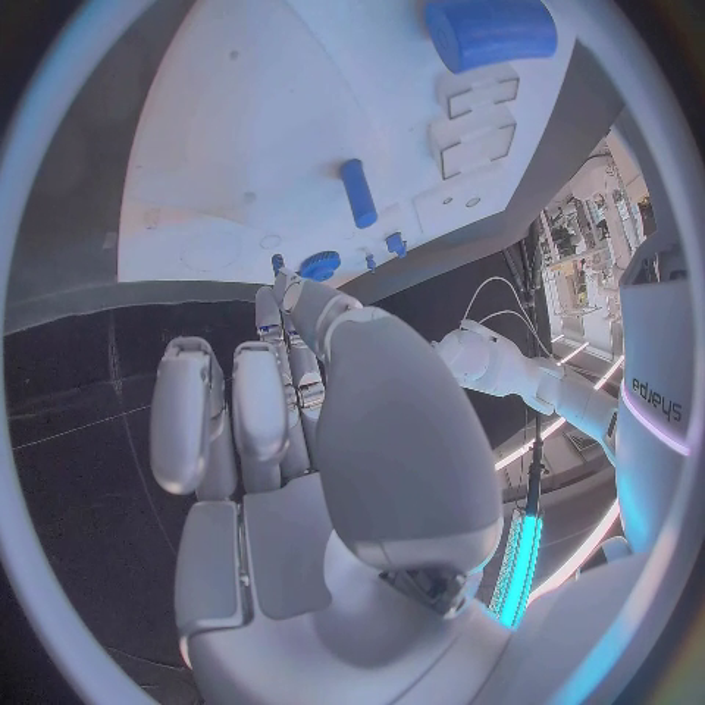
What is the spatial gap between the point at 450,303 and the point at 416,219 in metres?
0.53

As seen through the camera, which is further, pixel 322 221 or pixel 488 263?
pixel 488 263

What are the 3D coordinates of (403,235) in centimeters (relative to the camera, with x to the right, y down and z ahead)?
(8.6, -13.8, 26.9)

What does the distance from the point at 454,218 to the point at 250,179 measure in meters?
0.28

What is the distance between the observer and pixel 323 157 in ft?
0.38

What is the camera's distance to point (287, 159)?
10.5 cm

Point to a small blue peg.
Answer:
[275, 266]

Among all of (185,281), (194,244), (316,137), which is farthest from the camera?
(185,281)

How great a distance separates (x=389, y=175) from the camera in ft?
0.49

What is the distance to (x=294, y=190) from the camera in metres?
0.14

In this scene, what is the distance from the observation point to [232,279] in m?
0.24

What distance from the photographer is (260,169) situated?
0.10 metres

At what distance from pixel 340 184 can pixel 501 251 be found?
756mm

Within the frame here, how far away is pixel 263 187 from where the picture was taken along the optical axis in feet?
0.39

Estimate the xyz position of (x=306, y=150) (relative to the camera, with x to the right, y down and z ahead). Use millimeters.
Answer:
(-26, -106, 104)

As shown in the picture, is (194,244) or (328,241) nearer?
(194,244)

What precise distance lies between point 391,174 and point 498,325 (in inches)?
28.82

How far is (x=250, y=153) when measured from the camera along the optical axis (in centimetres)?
9.0
